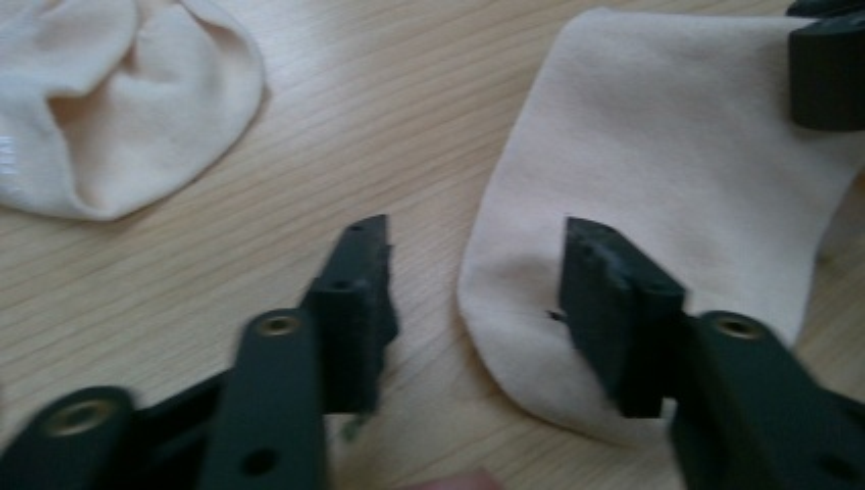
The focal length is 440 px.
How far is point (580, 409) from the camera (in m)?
0.10
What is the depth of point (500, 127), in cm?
14.9
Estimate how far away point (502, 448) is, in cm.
9.8
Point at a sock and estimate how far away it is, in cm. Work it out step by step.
Position in the image: (659, 148)
Edges: (504, 155), (811, 271)
Size in the image = √((811 - 504)² + (271 - 155)²) = 328 px
Actual size ≈ 8.1 cm
Distance from the camera = focal length × actual size / size in the image = 440 × 8.1 / 328 = 10.9 cm
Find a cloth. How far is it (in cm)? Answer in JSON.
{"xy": [133, 74], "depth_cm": 13.4}
